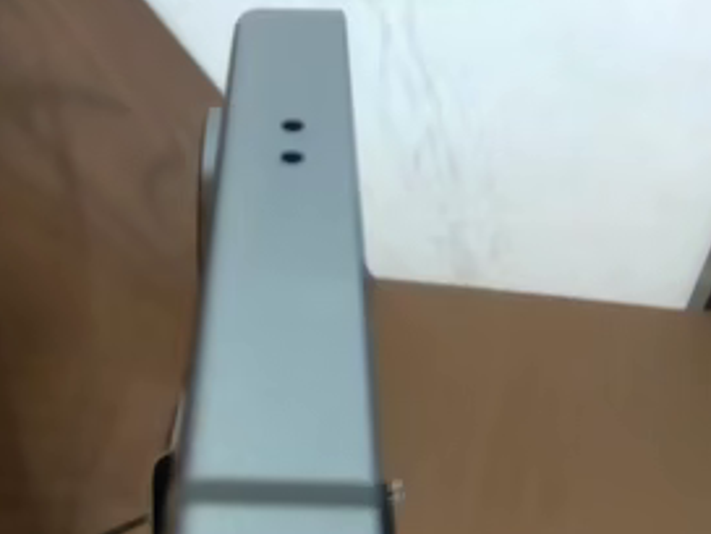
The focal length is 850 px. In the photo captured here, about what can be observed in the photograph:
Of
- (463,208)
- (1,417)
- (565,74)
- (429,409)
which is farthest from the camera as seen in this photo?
(429,409)

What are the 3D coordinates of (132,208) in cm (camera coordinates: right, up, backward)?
(-14.3, 3.7, -53.3)

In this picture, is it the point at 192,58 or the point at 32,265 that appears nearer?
the point at 32,265

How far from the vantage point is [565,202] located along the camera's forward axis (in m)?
0.746

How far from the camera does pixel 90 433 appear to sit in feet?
1.677

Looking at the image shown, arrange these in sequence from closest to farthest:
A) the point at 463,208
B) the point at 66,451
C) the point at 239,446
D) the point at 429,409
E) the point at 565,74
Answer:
the point at 239,446 < the point at 66,451 < the point at 565,74 < the point at 463,208 < the point at 429,409

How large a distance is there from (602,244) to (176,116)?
449mm

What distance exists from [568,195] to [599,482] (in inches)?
15.30

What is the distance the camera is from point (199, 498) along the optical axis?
69mm

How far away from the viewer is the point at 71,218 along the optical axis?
0.472 meters

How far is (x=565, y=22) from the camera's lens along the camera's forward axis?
1.596 feet

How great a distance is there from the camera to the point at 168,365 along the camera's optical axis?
602 millimetres

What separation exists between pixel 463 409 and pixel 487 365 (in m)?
0.060

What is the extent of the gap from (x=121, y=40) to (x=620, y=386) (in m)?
0.701

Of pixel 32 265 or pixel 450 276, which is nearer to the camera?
pixel 32 265

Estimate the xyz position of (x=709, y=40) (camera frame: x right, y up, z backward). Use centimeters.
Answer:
(18.8, 12.0, -48.7)

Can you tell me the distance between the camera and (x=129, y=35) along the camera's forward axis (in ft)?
1.671

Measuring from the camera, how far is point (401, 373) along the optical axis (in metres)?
1.056

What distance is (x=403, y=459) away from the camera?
1.022m

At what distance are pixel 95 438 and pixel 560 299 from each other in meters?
0.658

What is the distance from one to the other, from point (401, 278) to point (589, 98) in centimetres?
55.1

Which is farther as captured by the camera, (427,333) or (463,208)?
(427,333)

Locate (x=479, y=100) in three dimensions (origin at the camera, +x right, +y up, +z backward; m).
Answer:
(0.081, 0.109, -0.588)
